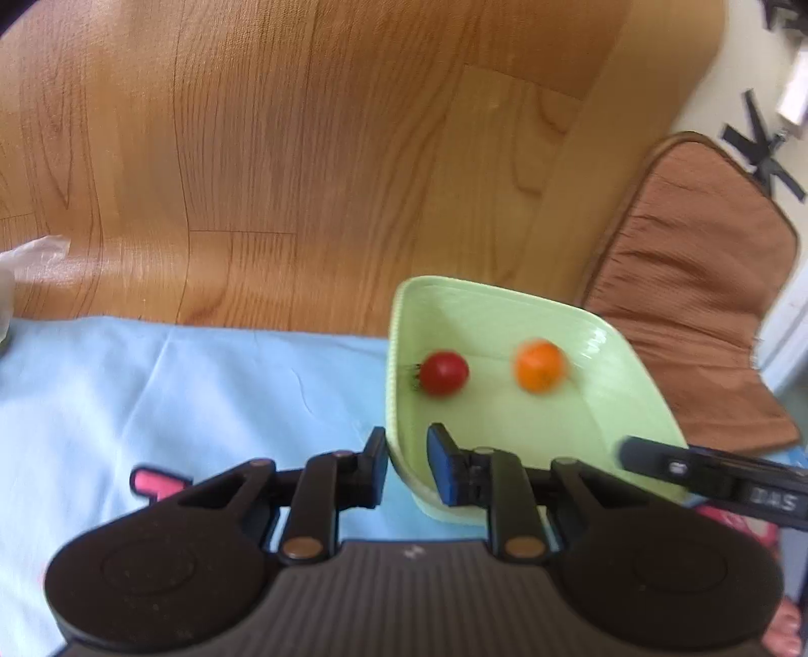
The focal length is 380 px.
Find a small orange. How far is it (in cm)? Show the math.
Pixel: (540, 363)
Edge pixels: (540, 339), (540, 392)
Apparent size = 392 - 339 = 53 px
True size ≈ 3.4 cm
Depth = focal length × true size / apparent size = 380 × 3.4 / 53 = 24.4 cm
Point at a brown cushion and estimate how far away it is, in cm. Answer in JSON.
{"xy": [697, 256], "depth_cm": 28.3}
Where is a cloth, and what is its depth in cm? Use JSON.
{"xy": [99, 397], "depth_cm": 17.1}
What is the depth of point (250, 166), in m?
0.217
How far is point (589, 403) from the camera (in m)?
0.242
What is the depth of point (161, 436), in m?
0.169
